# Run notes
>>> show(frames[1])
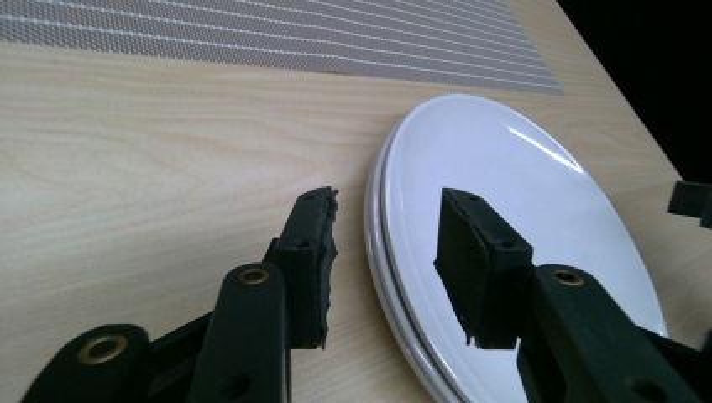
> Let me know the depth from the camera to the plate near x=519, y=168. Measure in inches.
10.2
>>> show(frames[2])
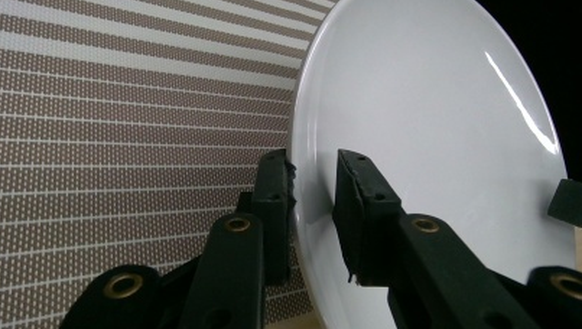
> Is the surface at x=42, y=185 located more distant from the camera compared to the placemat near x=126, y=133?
No.
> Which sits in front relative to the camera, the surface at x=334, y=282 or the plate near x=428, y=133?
surface at x=334, y=282
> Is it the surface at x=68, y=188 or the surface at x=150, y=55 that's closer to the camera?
surface at x=68, y=188
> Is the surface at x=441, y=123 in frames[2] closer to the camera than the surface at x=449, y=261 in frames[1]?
No.
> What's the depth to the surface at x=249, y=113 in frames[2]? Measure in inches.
8.3
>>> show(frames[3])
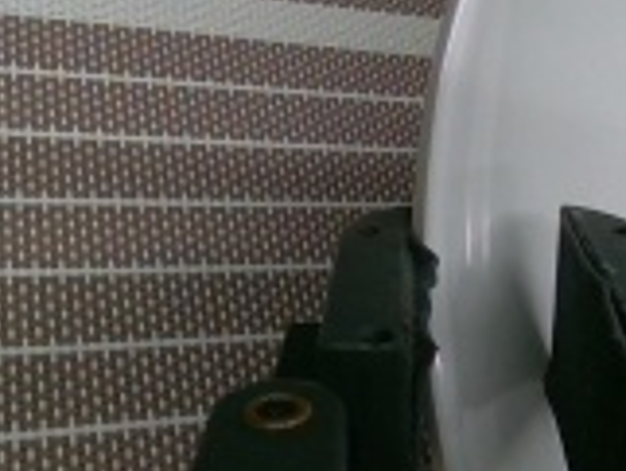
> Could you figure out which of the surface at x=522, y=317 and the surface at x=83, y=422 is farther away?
surface at x=83, y=422
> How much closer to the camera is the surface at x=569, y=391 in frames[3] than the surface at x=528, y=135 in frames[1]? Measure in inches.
6.8
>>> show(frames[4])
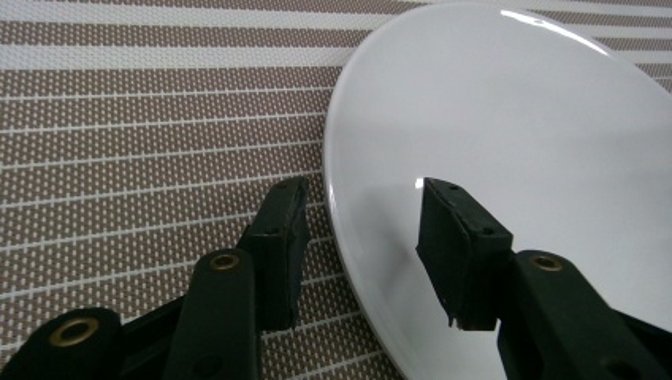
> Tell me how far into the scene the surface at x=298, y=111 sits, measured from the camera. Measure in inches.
5.4
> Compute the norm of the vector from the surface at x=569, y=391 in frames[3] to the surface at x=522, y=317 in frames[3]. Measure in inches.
0.6
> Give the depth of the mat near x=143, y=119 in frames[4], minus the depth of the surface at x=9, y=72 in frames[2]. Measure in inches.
-1.2
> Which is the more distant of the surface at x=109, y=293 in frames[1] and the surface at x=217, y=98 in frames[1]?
surface at x=217, y=98 in frames[1]
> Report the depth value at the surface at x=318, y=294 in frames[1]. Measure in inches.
3.1
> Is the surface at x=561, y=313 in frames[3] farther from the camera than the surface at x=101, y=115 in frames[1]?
No.
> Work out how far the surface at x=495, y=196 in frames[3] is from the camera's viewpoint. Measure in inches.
4.2
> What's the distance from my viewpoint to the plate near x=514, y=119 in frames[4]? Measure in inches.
6.3
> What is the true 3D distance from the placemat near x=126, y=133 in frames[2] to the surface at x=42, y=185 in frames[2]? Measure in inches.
1.7
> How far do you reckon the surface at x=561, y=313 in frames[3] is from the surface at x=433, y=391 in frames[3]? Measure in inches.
0.7
